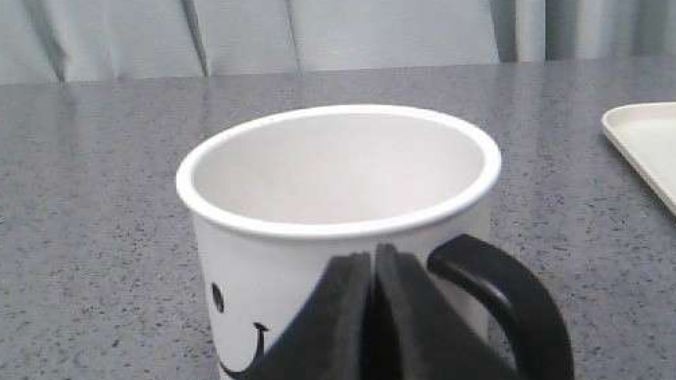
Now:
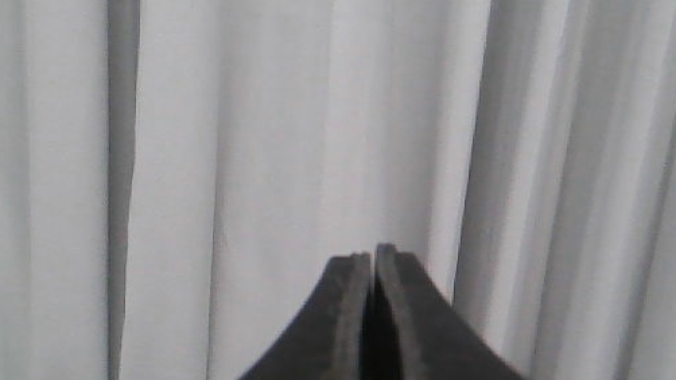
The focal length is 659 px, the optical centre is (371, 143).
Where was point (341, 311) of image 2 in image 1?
on the gripper
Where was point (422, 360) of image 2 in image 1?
on the gripper
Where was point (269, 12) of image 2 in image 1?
out of view
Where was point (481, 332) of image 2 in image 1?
out of view
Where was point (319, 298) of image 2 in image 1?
on the gripper
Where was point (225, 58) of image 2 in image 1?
out of view
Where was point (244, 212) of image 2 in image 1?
out of view
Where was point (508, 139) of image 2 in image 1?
out of view
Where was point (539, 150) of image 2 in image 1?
out of view
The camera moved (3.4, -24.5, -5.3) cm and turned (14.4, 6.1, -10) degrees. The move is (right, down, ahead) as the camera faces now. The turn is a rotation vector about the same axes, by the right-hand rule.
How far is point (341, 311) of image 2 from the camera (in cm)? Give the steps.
In image 1: it moves with the camera, so can't triangulate
Depth by eye ≈ 9.6 cm
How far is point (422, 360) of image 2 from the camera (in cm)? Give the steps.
In image 1: it moves with the camera, so can't triangulate
Depth by eye ≈ 8.0 cm
